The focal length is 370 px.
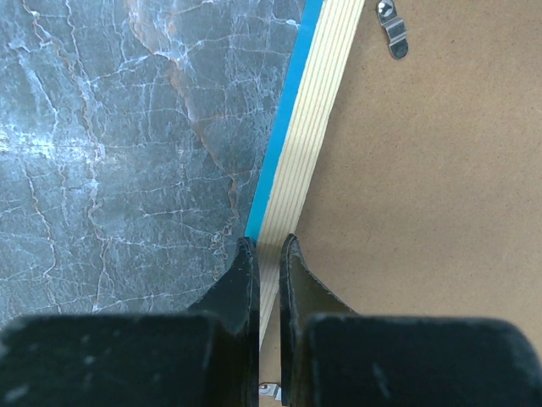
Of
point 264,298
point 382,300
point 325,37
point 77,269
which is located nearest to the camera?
point 264,298

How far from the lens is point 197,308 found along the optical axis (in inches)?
3.17

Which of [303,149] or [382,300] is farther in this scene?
[382,300]

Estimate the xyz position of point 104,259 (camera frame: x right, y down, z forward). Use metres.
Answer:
(-0.069, 0.023, 0.152)

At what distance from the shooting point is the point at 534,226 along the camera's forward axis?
0.190 metres

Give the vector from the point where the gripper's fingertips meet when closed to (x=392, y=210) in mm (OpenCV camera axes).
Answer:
(55, -14, 15)

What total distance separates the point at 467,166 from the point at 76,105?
0.165m

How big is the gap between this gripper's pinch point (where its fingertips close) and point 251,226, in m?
0.012

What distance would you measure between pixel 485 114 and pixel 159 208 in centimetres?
14.7

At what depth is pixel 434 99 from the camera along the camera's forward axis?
152 mm

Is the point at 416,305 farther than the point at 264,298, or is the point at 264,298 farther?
the point at 416,305

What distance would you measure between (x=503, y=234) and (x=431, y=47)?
10.4 cm

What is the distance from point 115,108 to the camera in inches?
5.30

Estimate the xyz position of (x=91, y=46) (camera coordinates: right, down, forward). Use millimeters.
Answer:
(-62, -54, 127)

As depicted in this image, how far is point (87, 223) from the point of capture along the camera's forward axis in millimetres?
145

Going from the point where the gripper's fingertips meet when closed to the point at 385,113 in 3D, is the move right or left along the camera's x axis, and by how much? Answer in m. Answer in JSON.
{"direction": "right", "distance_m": 0.047}

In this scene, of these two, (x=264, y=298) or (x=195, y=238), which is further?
(x=195, y=238)

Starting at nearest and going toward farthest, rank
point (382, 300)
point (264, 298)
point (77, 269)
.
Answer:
point (264, 298), point (77, 269), point (382, 300)

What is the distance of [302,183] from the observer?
5.69 inches

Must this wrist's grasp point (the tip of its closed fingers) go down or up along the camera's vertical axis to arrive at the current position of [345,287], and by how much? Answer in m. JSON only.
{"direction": "down", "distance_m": 0.022}

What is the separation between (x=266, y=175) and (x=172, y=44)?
0.059 metres

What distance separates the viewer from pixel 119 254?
15.3cm

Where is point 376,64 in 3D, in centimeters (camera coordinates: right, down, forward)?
(4.1, -5.4, 14.2)

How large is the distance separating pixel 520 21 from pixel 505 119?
40mm

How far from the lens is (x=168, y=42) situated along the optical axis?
0.132 m

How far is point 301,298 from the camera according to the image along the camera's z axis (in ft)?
0.282

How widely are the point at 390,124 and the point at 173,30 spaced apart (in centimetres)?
9.2
